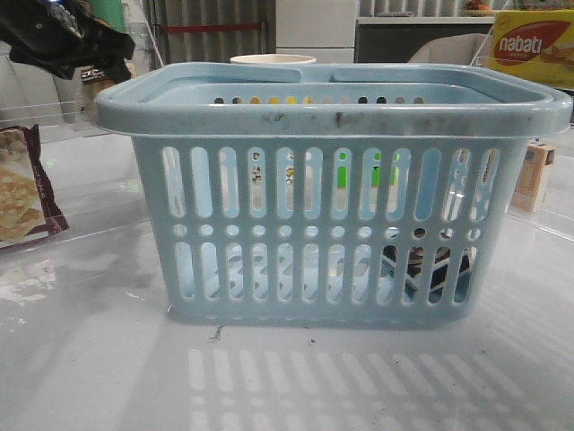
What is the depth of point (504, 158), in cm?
28.9
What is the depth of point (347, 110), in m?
0.258
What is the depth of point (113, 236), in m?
0.510
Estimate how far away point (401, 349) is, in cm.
33.7
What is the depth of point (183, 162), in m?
0.295
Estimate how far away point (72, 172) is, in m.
0.713
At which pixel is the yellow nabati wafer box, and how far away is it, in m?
(539, 46), 0.582 m
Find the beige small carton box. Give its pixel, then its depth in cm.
(542, 156), 52.3 cm
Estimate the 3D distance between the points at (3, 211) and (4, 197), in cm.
1.5
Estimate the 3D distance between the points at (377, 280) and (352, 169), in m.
0.092
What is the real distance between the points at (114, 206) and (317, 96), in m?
0.306
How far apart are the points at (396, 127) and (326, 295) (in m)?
0.144
